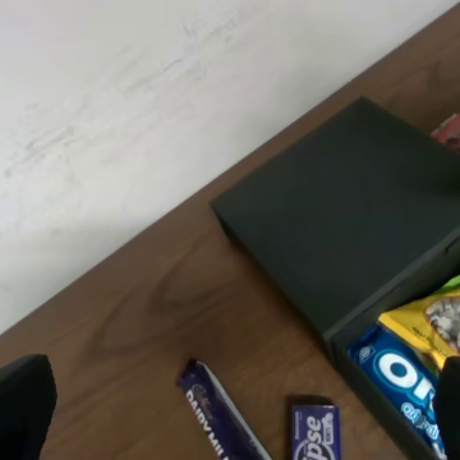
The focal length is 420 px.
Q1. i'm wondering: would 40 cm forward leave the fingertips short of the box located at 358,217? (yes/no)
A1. No.

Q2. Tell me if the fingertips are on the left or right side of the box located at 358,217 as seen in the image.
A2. Left.

